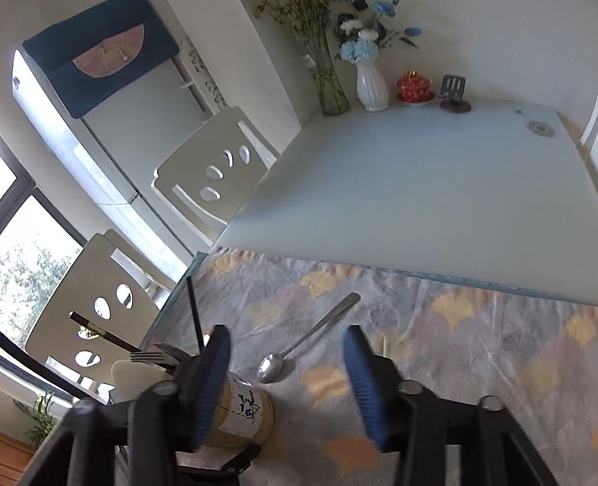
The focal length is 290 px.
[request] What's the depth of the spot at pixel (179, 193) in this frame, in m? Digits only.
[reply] 0.639
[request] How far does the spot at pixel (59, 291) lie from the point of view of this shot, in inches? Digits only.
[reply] 16.8
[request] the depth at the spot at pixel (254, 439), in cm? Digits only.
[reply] 26.2
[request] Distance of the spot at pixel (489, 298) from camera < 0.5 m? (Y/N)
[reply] Y
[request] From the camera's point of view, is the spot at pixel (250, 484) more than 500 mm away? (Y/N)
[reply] N
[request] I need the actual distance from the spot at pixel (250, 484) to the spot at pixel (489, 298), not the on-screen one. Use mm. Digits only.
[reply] 372
